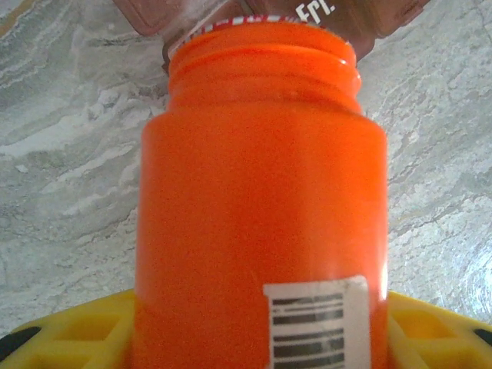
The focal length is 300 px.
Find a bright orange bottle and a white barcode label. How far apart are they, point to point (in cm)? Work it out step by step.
Bright orange bottle: pixel (262, 242), depth ≈ 5.1 cm
White barcode label: pixel (318, 318), depth ≈ 5.1 cm
Offset across the image ≈ 1.6 cm
Depth offset = 5.1 - 5.1 = 0.0 cm
Total distance = √(offset across the image² + depth offset²) = √(1.6² + 0.0²) = 1.6 cm
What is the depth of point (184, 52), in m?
0.06
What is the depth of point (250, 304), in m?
0.05
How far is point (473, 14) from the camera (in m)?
0.12
